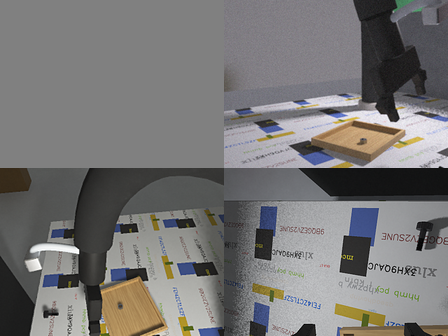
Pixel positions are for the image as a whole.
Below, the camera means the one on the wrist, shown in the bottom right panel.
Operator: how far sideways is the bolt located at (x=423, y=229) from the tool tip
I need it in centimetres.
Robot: right 8.1 centimetres
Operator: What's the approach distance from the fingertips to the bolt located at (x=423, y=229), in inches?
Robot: roughly 2.5 inches
